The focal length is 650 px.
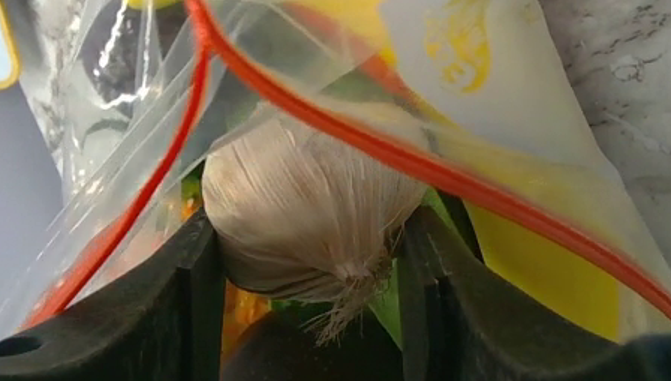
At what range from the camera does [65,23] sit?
1.552 feet

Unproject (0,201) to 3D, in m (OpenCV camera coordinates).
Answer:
(-0.328, 0.010, 0.643)

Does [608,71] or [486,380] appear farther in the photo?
[608,71]

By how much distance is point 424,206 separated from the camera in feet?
0.454

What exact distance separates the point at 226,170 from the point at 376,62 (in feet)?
0.118

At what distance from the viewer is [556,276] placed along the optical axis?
0.460 feet

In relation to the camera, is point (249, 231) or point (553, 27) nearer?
point (249, 231)

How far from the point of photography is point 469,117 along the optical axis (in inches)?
5.04

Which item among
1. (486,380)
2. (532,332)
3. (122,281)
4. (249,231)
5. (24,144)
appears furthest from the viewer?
(24,144)

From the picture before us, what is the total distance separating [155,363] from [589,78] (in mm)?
143

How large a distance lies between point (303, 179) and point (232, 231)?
0.056ft

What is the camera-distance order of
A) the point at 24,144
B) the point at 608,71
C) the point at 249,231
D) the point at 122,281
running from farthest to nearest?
the point at 24,144 > the point at 608,71 > the point at 249,231 > the point at 122,281

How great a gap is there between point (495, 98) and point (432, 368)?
0.218 ft

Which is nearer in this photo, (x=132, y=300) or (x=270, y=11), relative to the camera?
(x=132, y=300)

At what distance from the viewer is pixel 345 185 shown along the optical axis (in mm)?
125

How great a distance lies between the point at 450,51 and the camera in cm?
12.9

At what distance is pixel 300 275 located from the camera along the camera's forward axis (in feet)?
0.422

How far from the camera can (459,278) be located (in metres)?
0.100

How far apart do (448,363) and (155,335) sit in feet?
0.115

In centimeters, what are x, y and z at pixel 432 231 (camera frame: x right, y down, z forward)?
(1.8, 0.8, 12.3)

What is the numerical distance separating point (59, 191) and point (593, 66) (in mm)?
609

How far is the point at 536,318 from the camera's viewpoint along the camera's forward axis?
8.4 cm

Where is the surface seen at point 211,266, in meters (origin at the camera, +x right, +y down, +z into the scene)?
(-0.020, 0.012, 0.108)
